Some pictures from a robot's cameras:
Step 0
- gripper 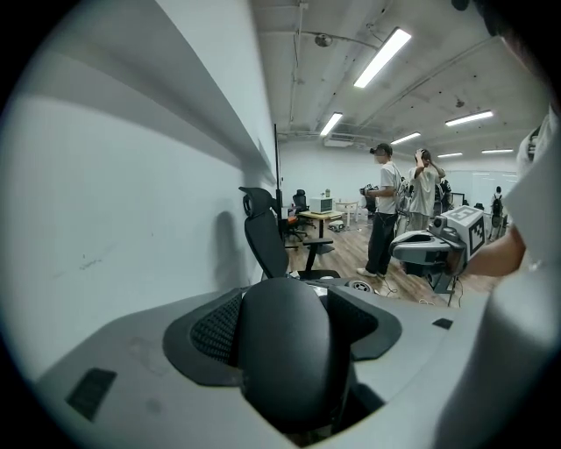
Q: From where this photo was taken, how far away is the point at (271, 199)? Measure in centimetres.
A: 93.0 cm
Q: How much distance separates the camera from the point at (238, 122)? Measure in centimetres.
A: 52.5 cm
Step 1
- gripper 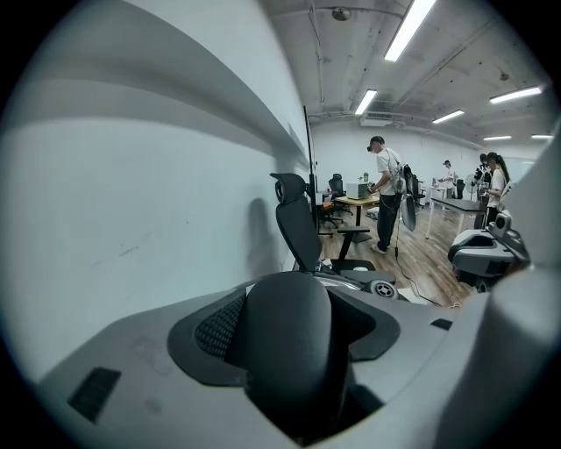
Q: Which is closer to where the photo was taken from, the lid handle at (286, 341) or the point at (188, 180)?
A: the lid handle at (286, 341)
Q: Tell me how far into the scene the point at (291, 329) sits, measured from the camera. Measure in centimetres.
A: 7.3 cm
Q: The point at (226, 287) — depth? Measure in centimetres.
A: 47.4 cm
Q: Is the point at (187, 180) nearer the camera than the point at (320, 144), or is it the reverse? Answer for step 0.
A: the point at (187, 180)
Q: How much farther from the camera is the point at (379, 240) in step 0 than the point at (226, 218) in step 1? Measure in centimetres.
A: 90.1 cm
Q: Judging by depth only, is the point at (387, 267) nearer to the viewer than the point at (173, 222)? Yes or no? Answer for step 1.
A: no
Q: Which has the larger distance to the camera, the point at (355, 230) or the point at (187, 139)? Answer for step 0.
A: the point at (355, 230)
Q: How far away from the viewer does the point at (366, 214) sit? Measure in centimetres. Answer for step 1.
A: 320.3 cm
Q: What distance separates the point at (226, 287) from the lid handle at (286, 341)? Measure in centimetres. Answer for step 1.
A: 49.8 cm
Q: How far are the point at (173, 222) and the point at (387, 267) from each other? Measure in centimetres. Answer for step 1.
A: 202.9 cm
